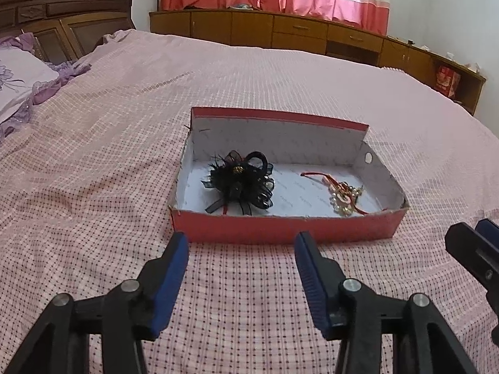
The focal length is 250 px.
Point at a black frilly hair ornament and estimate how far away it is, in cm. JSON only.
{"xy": [239, 180], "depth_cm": 27.9}
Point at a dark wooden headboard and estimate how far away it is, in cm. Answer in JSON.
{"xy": [62, 6], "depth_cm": 72.6}
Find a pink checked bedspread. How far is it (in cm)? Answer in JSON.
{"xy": [67, 209], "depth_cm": 26.0}
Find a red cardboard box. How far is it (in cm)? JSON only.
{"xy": [297, 142], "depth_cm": 36.4}
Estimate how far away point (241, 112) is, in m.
0.333
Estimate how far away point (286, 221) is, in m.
0.225
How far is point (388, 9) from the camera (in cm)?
177.0
